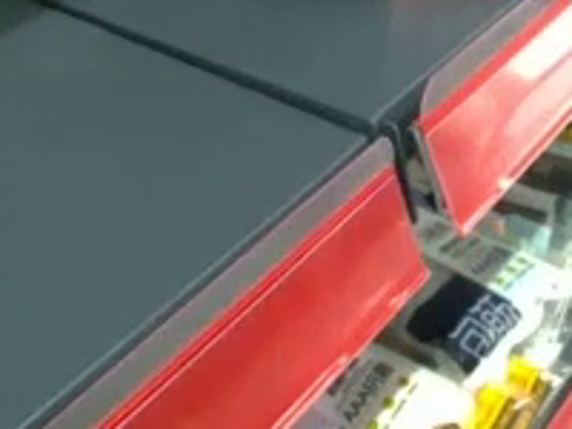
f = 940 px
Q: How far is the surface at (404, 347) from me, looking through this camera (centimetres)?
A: 66.9 cm
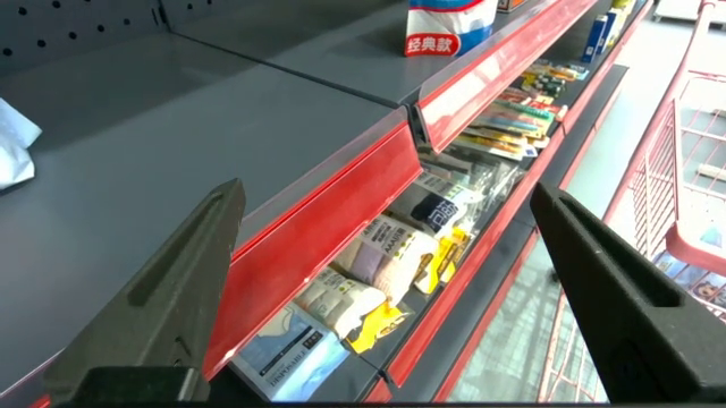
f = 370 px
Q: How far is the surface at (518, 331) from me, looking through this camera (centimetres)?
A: 113.0 cm
